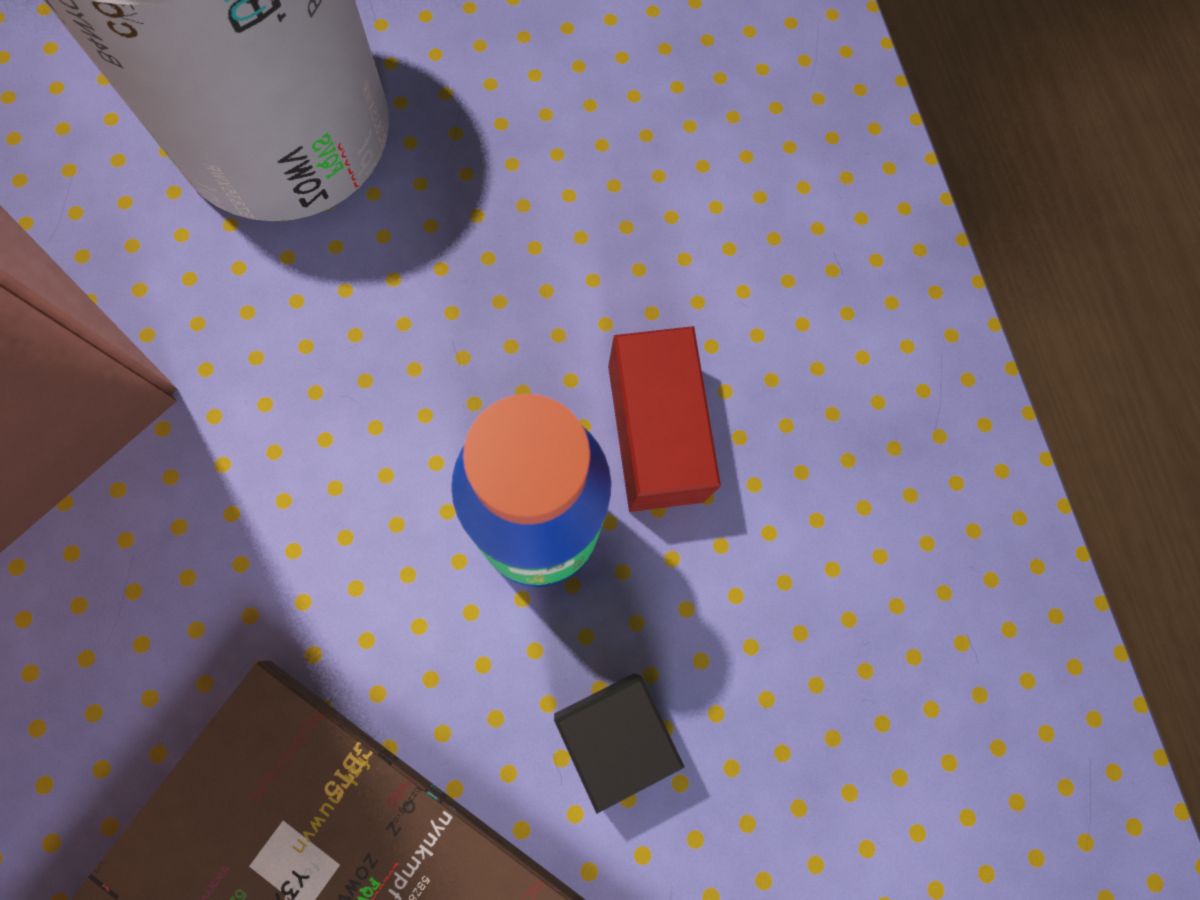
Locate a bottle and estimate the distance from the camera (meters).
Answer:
[531, 489], 0.205 meters

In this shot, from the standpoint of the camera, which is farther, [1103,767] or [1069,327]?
[1069,327]

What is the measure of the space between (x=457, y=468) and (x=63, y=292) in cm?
16.5

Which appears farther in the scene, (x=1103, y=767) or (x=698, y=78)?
(x=698, y=78)

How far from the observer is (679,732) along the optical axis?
0.32m

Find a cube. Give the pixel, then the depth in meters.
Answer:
(617, 742), 0.287 meters

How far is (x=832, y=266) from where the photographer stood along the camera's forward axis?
1.198ft

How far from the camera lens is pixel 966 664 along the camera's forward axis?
331 millimetres

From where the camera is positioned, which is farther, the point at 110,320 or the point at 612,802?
the point at 110,320

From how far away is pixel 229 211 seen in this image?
0.35 metres

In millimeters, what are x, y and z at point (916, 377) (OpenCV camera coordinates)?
(130, -30, 356)

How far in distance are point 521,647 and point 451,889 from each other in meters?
0.08

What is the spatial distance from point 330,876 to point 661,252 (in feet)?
0.87

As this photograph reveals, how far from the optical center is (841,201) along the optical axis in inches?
14.66

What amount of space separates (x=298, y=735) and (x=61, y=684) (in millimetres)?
93

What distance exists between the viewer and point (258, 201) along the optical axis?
336 mm

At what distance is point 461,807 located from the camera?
30.8cm

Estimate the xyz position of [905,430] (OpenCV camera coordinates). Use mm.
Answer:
(124, -8, 351)

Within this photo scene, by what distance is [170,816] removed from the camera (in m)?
0.29
